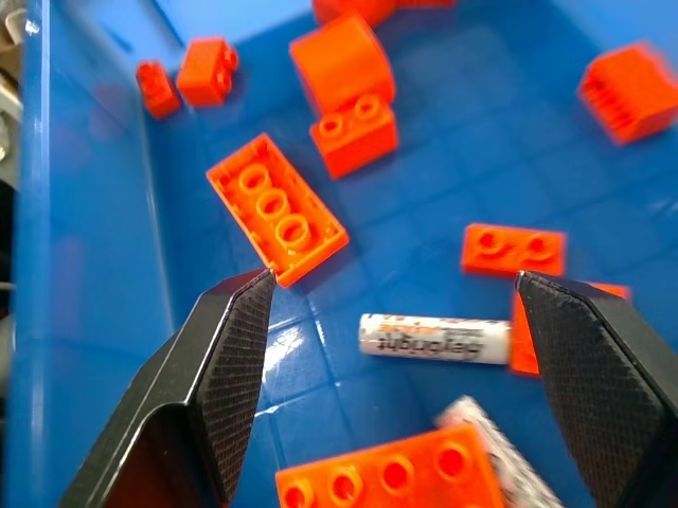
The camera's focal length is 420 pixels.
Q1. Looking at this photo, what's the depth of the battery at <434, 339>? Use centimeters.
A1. About 14.2 cm

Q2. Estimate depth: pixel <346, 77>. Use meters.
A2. About 0.180 m

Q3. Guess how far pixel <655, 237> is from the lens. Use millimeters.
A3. About 150 mm

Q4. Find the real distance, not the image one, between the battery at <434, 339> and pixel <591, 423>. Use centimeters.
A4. About 7.0 cm

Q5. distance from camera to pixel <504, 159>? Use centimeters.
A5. About 17.8 cm

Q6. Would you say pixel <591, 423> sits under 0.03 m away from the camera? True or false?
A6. False

